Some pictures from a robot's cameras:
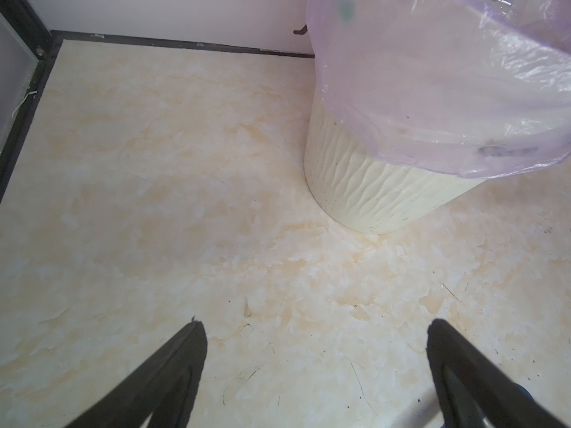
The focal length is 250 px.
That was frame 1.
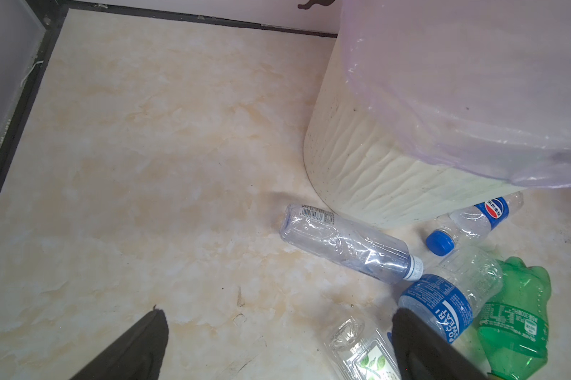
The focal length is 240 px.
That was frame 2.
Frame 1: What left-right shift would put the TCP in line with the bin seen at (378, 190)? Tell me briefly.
About 7.3 centimetres right, I think.
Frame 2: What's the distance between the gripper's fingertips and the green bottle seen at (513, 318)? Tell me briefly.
Around 35.5 centimetres to the green bottle seen at (513, 318).
